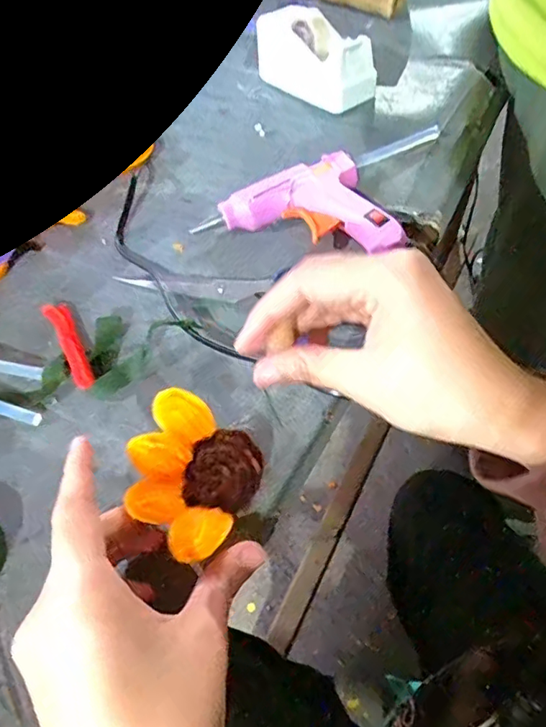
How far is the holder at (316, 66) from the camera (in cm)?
42.5
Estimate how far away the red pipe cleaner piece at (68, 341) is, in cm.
32.1
